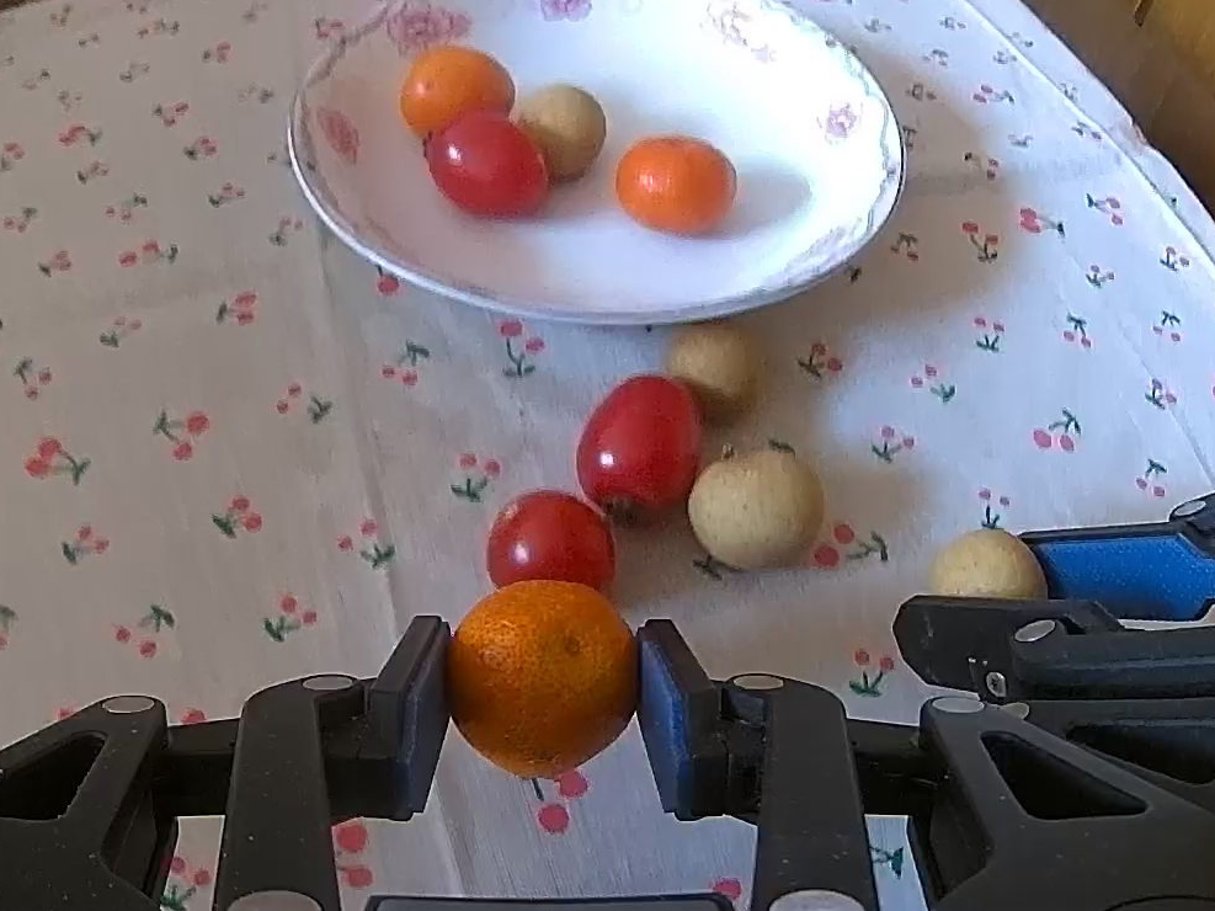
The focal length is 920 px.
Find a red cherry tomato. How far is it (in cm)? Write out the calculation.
Location: (486, 163)
Edges: (458, 121), (518, 218)
Apparent size = sqrt((518 - 458)^2 + (218 - 121)^2) = 114 px
Physical size ≈ 3.4 cm
Depth = focal length * physical size / apparent size = 920 * 3.4 / 114 = 27.4 cm
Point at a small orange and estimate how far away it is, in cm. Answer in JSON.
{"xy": [542, 675], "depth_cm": 13.9}
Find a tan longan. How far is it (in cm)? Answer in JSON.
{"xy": [985, 564], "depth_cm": 17.3}
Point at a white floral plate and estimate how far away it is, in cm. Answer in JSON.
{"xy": [800, 115], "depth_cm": 29.5}
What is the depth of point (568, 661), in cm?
14.0
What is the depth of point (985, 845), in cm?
6.7
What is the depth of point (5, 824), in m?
0.065
